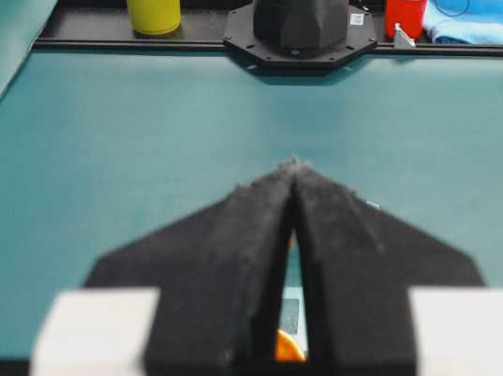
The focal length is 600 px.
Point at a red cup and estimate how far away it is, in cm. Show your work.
Location: (406, 8)
Edge pixels: (385, 10), (423, 11)
Apparent span = √((423 − 385)² + (11 − 10)²) = 38 px
Physical span ≈ 4.7 cm
Distance = focal length × physical span ÷ apparent span = 600 × 4.7 ÷ 38 = 74.2 cm
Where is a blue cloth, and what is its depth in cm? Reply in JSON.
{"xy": [477, 14], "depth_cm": 78.6}
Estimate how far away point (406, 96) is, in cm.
64.8
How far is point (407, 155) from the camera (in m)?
0.56
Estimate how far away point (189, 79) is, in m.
0.68
